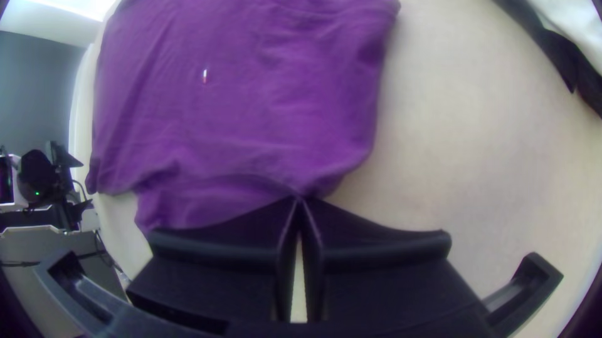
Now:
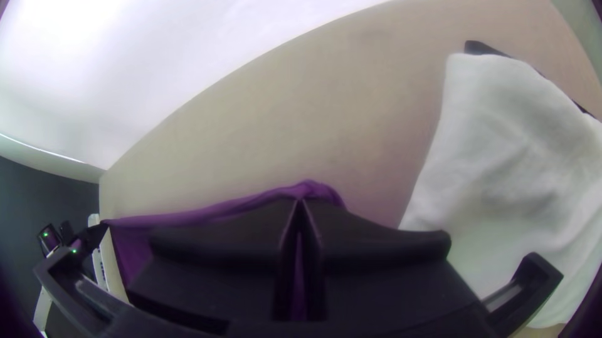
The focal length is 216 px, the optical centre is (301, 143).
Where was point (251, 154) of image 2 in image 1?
out of view
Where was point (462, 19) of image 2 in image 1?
out of view
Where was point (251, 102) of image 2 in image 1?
out of view
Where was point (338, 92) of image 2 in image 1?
out of view
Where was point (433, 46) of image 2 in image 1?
out of view
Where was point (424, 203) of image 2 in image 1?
moved
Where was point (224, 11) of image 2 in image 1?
out of view
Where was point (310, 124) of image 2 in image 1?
out of view
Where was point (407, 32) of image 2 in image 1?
out of view
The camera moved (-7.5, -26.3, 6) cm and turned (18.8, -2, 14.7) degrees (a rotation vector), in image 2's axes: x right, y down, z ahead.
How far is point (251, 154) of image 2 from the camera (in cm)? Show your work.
In image 1: out of view, so can't triangulate
Depth ≈ 21.2 cm
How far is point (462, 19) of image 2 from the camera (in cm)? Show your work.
In image 1: out of view, so can't triangulate
Depth ≈ 14.4 cm
